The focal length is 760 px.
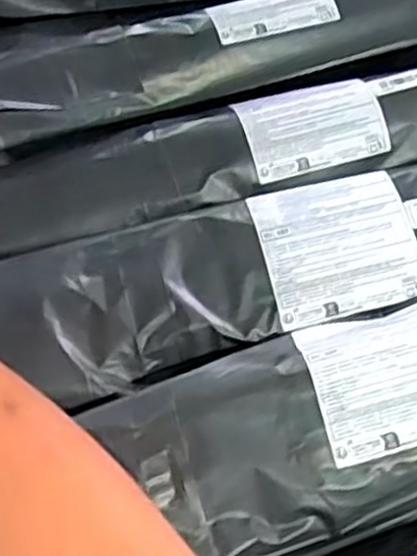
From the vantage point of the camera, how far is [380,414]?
1.428ft

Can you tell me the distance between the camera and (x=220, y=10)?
1.933 ft

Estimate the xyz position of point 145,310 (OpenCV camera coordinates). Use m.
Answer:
(-0.038, 0.018, 0.475)

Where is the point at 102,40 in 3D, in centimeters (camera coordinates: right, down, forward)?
(-8.3, -18.4, 57.7)

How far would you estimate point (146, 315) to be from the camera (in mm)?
474

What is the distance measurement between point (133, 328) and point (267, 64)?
0.235 m

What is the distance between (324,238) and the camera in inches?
19.41

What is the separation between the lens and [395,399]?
43.7 centimetres

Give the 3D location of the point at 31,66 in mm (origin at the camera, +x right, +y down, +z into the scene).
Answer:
(-134, -159, 568)

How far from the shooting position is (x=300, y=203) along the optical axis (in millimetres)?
505

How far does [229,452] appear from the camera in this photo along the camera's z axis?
42.7 centimetres

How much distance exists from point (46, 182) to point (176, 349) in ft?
0.510

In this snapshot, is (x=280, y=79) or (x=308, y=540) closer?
(x=308, y=540)

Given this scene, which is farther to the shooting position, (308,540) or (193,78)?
(193,78)

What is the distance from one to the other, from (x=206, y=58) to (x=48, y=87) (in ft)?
0.395

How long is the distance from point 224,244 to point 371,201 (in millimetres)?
103

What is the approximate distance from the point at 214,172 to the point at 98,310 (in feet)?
0.408

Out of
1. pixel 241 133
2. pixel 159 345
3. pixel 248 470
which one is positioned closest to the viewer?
pixel 248 470

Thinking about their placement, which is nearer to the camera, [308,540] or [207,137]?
[308,540]

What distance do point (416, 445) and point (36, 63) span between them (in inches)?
14.97

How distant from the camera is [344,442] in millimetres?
432

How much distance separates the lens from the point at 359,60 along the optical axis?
1.906 ft

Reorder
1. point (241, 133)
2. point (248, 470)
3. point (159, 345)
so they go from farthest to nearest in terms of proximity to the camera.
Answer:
1. point (241, 133)
2. point (159, 345)
3. point (248, 470)
